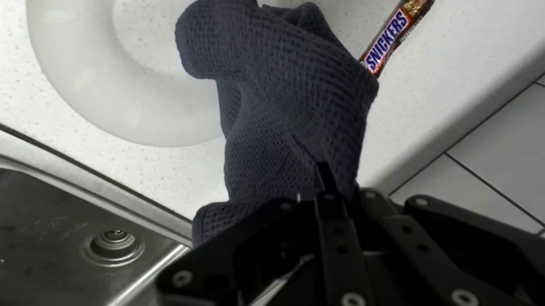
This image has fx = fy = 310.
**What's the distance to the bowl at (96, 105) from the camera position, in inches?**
~12.1 in.

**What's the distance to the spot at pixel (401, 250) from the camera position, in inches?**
~3.4 in.

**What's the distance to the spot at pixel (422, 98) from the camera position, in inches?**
~20.0 in.

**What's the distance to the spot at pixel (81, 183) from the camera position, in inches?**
~15.9 in.

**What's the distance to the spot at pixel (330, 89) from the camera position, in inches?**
~5.7 in.

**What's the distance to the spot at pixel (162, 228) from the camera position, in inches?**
~19.0 in.

